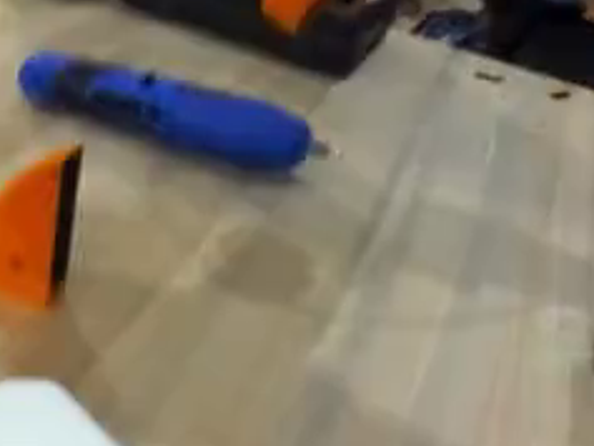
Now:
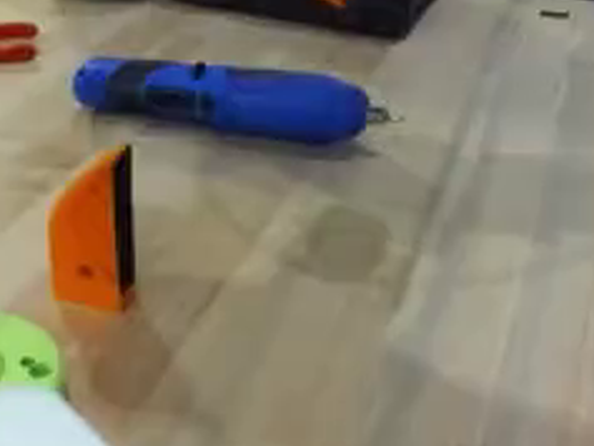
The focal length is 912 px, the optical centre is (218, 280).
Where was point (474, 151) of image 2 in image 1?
[406, 197]
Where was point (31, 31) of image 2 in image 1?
out of view
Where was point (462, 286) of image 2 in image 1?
[384, 324]
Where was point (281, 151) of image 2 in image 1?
[220, 169]
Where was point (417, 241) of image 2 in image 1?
[345, 277]
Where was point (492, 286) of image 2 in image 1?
[412, 328]
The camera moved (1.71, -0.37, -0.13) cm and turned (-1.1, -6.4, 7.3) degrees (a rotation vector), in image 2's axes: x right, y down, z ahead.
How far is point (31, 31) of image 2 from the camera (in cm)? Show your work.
Match in image 1: out of view, so can't triangulate
Depth by eye ≈ 76.2 cm
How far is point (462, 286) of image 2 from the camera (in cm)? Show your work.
Match in image 1: (384, 324)
Lens distortion: small
With the camera's turn undone = (384, 324) rotated by (1.1, 6.4, -7.3) degrees = (495, 279)
Disparity in x = 495 - 462 = 33 px
Pixels from centre = 495 - 218 = 277 px
Depth = (focal length · move right - pixels from centre · move ahead) / disparity = (912 · 1.71 - 277 · (-0.13)) / 33 = (1559.52 - (-36.01)) / 33 = 1595.53 / 33 = 48.3 cm
